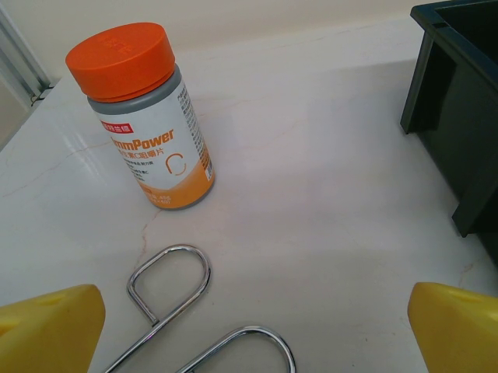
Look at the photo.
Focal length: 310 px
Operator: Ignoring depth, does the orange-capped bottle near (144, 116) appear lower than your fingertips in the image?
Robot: no
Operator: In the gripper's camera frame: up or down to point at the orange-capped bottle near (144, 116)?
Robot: up
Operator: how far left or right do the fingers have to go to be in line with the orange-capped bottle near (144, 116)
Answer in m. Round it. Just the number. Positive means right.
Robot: -0.06
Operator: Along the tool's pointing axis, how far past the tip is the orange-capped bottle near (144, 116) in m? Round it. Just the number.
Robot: 0.09
